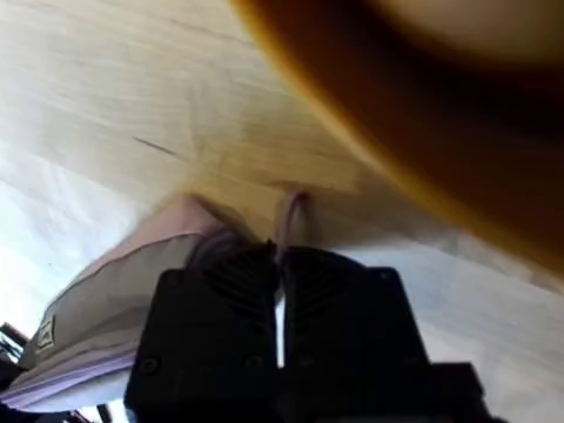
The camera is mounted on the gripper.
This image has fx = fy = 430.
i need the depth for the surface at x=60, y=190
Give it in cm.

31.2 cm.

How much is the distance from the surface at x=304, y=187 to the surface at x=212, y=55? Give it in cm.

6.8 cm.

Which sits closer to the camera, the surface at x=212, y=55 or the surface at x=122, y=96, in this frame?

The surface at x=212, y=55.

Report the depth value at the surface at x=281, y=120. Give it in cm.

17.7 cm.

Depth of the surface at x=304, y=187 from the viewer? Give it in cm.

19.0 cm.

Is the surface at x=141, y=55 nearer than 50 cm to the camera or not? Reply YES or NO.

YES.

